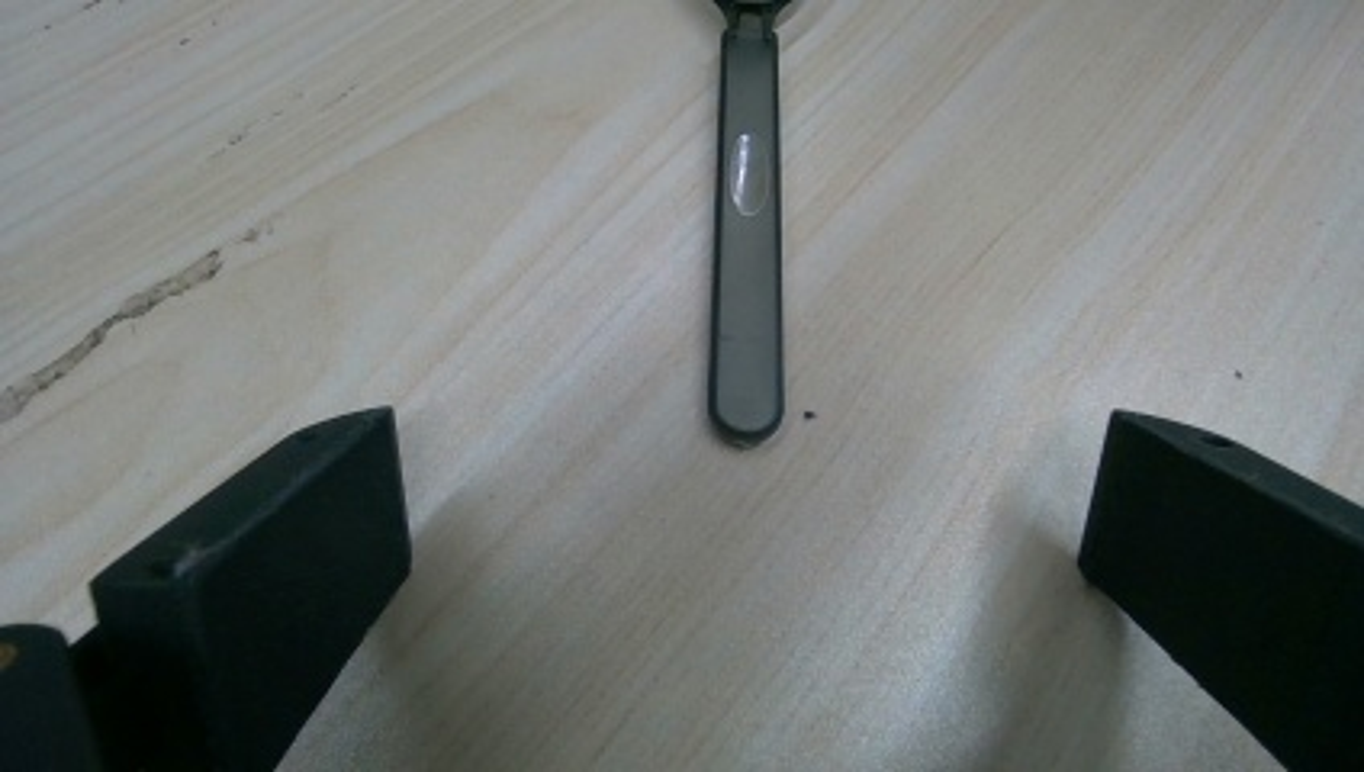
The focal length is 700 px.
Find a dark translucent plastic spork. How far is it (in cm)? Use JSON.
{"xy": [744, 397], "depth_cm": 10.6}
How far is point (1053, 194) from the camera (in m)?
0.128
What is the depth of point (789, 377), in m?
0.112
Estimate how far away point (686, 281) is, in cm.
11.9
